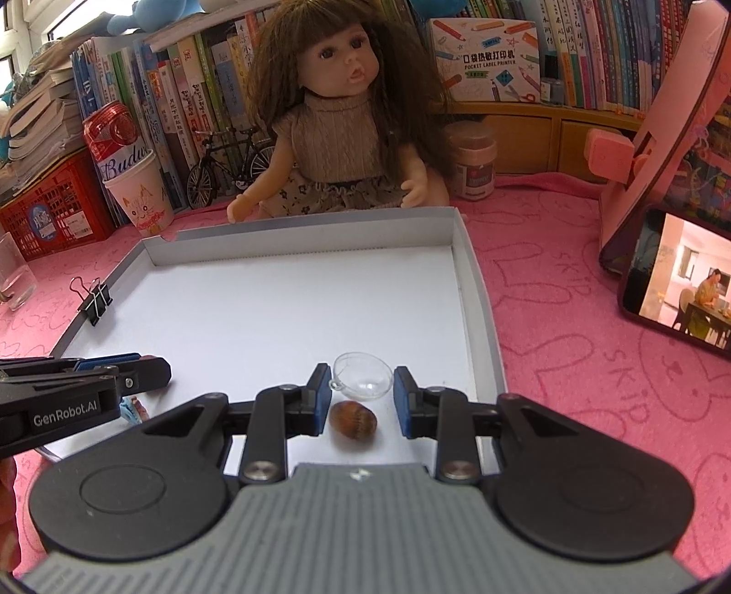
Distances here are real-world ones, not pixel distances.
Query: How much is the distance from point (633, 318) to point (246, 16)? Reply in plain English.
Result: The real-world distance between point (633, 318) and point (246, 16) is approximately 18.9in.
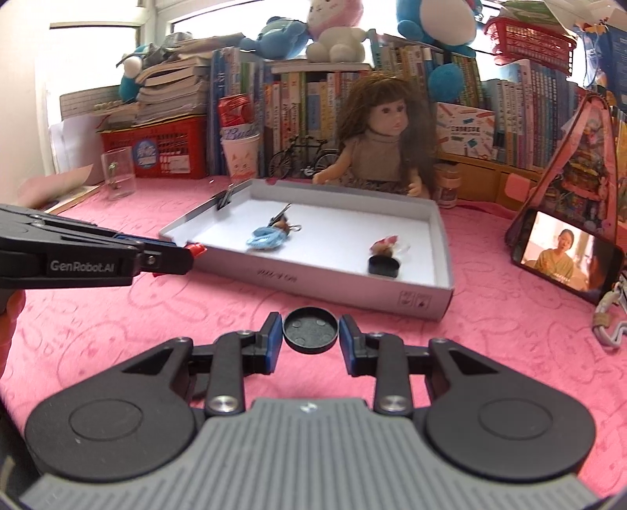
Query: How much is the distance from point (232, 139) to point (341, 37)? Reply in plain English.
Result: The real-world distance between point (232, 139) and point (341, 37) is approximately 12.7in.
